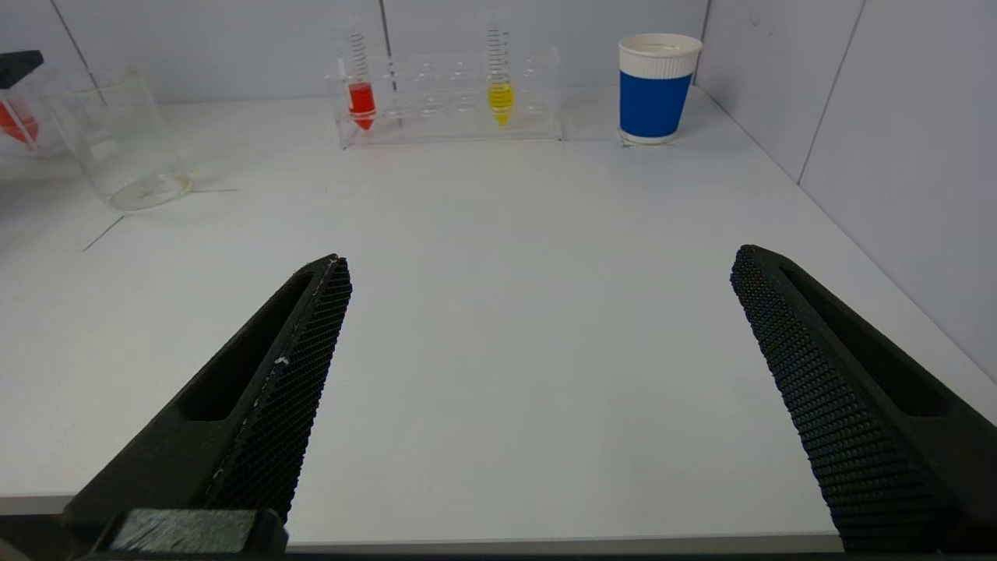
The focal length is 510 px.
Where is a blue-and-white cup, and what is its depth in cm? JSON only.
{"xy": [659, 55], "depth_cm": 45.4}
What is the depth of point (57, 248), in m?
0.41
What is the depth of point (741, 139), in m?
0.52
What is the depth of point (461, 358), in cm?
29.4
